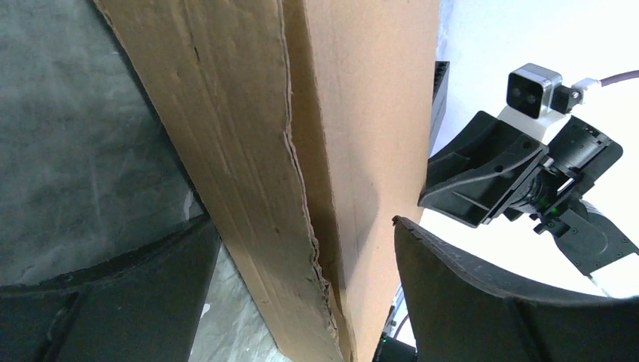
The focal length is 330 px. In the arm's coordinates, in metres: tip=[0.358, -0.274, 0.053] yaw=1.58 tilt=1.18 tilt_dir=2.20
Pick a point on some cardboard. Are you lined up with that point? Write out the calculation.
Cardboard: pixel (287, 82)
Going straight down, the gripper lands at: (305, 221)
Gap right in the image ~ -0.047 m
Gap up in the image ~ 0.061 m
Image right, in the arm's axes = (cos(yaw), sin(yaw)) = (cos(1.58), sin(1.58)) = (-0.009, 1.000)
Image up, in the arm's axes = (-sin(yaw), cos(yaw)) = (-1.000, -0.009)
Move = gap right * image right + gap up * image up = -0.047 * (-0.009, 1.000) + 0.061 * (-1.000, -0.009) = (-0.061, -0.048) m
Target = tip + move = (0.358, -0.274) + (-0.061, -0.048) = (0.297, -0.322) m
Length of the move = sqrt((-0.061)**2 + (-0.048)**2) = 0.078 m
Lined up (within 0.02 m)? 0.078 >= 0.02, so no
